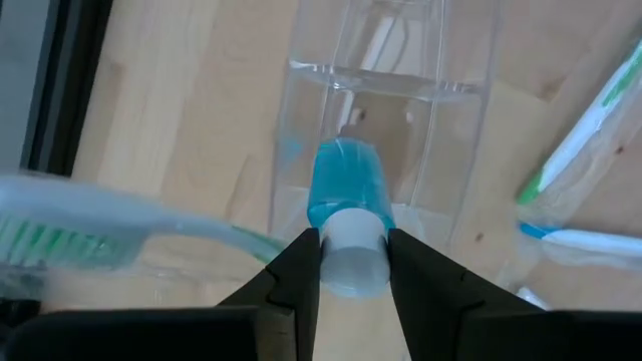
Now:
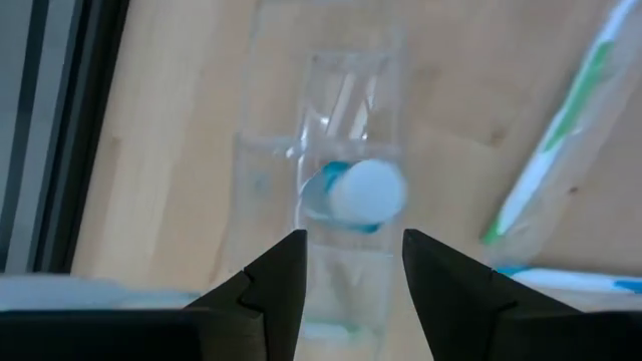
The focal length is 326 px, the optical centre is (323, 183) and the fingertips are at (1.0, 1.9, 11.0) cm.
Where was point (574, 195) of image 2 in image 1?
[619, 155]
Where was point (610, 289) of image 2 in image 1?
[639, 252]
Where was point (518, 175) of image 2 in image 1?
[568, 131]
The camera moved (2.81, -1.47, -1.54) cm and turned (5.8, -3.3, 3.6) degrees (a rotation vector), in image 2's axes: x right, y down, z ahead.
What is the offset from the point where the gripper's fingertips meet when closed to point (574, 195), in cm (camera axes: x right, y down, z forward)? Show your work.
Same point in image 1: (619, 155)
Lens distortion: small
With the camera's turn undone = (619, 155) rotated by (-5.8, 3.3, -3.6) degrees = (652, 167)
Shift in x = 652 - 574 = 78 px
Pixels from centre = 652 - 323 = 329 px
Depth = (focal length * move right - pixels from centre * move ahead) / shift = (326 * 2.81 - 329 * (-1.54)) / 78 = (916.06 - (-506.66)) / 78 = 1422.72 / 78 = 18.2 cm
Right of the camera: about 14.2 cm
Down from the camera: about 0.6 cm
From the fingertips = (right, down, depth) - fingertips = (14.2, 0.6, 18.2) - (1.0, 1.9, 11.0) = (13.2, -1.3, 7.2) cm
Between the fingers? no
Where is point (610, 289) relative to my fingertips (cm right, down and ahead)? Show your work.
Same point in image 1: (639, 252)
Lens distortion: small
With the camera's turn undone = (639, 252) rotated by (-5.8, 3.3, -3.6) degrees = (692, 270)
Shift in x = 692 - 610 = 82 px
Pixels from centre = 692 - 323 = 369 px
Depth = (focal length * move right - pixels from centre * move ahead) / shift = (326 * 2.81 - 369 * (-1.54)) / 82 = (916.06 - (-568.26)) / 82 = 1484.32 / 82 = 18.1 cm
Right of the camera: about 16.2 cm
Down from the camera: about 5.9 cm
From the fingertips = (right, down, depth) - fingertips = (16.2, 5.9, 18.1) - (1.0, 1.9, 11.0) = (15.2, 4.0, 7.1) cm
Between the fingers? no
